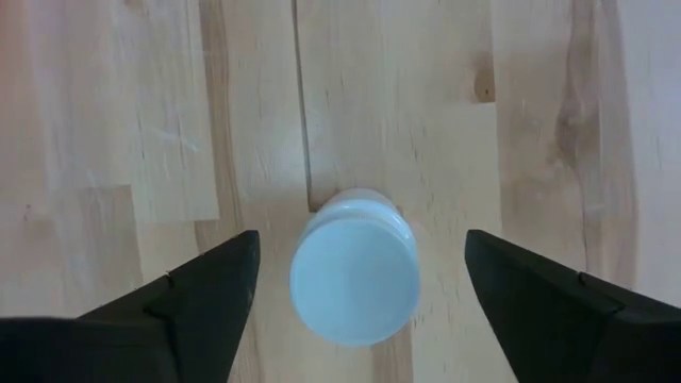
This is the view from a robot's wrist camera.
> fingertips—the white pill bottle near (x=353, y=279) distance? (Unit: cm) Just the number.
1.7
